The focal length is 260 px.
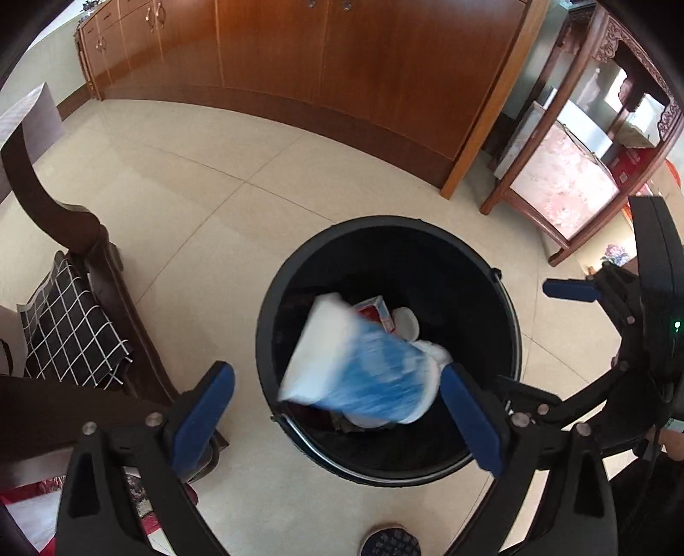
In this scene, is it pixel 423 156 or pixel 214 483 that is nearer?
pixel 214 483

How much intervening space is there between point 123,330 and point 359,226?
0.38 metres

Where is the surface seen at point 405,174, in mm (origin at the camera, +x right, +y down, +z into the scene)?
(192, -316, 636)

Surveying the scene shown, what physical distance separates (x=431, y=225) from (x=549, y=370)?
52.9cm

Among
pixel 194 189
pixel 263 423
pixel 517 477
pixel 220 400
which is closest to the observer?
pixel 517 477

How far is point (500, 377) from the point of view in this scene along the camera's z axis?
136 millimetres

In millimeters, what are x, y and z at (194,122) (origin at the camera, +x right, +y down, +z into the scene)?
(-499, -603, 687)

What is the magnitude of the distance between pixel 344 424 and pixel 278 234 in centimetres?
37.8

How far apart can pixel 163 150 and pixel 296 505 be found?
0.98 metres

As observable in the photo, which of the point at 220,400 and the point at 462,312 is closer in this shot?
the point at 220,400

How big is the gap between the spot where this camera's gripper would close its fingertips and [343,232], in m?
0.13

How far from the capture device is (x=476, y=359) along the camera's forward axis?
26.7 centimetres

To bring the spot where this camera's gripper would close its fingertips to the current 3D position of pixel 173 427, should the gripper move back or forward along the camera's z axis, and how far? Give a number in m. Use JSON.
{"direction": "back", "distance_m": 0.067}

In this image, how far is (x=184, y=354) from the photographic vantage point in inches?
15.60

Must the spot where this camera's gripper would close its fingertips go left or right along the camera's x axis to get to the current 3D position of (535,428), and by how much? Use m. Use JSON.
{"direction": "right", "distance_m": 0.066}

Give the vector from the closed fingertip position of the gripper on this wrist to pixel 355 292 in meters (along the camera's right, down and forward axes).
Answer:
(0.029, -0.033, 0.218)

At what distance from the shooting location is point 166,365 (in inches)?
15.10

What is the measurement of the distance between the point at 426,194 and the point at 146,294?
0.69 metres

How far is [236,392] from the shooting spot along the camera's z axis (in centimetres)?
38.3

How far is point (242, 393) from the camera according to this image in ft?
1.26

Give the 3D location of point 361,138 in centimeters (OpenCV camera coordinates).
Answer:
(7.2, -41.0, 61.4)

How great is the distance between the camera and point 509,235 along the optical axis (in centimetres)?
59.9

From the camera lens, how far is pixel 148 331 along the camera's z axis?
402 mm

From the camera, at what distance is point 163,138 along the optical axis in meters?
0.64

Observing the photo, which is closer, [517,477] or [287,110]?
[517,477]

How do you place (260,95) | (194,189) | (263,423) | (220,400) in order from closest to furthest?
(220,400), (263,423), (194,189), (260,95)

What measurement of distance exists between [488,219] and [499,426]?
702mm
